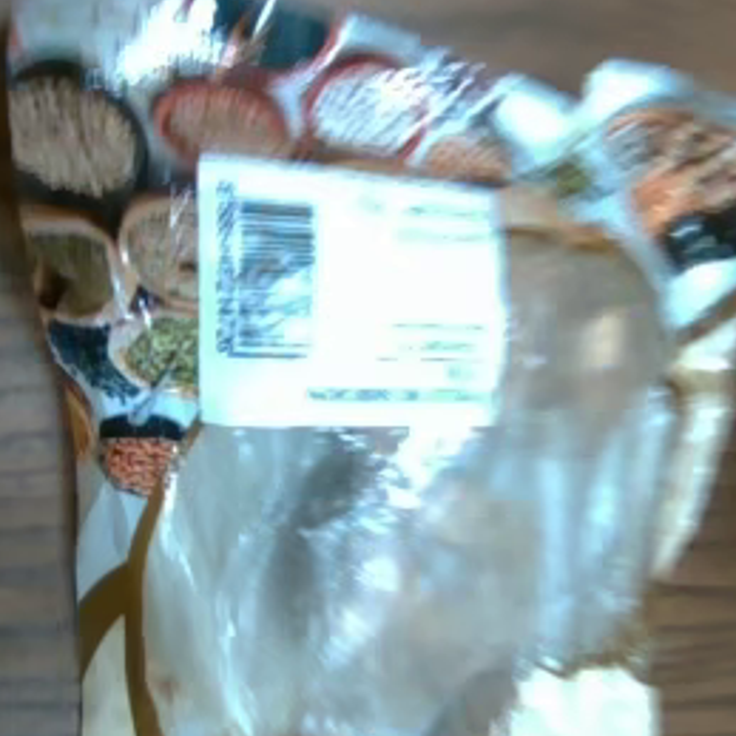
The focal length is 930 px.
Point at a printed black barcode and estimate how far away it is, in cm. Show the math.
Location: (265, 225)
Endpoints: (267, 203), (267, 356)
Size in pixels = 356 - 203 = 153 px
True size ≈ 2.7 cm
Depth = focal length × true size / size in pixels = 930 × 2.7 / 153 = 16.4 cm
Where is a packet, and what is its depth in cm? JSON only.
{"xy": [399, 262], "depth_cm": 17.7}
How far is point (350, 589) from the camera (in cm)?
18.4
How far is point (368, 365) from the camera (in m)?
0.18
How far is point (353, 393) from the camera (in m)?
0.18
